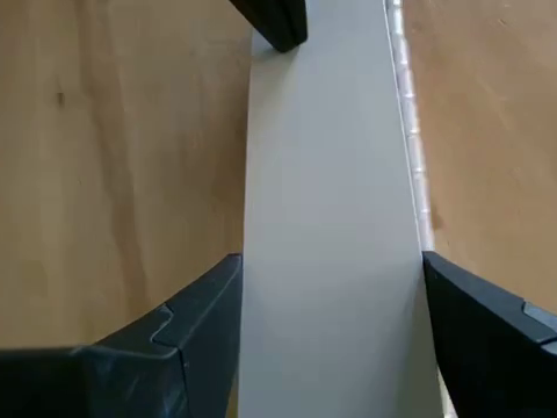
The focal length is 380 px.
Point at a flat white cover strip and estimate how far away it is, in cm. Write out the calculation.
Pixel: (330, 197)
Endpoints: (245, 209), (418, 209)
Size in pixels = 418 - 245 = 173 px
Actual size ≈ 4.8 cm
Depth = focal length * actual size / size in pixels = 380 * 4.8 / 173 = 10.5 cm
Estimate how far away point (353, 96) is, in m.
0.12
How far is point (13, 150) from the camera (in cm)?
18.8
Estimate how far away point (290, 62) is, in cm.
12.7
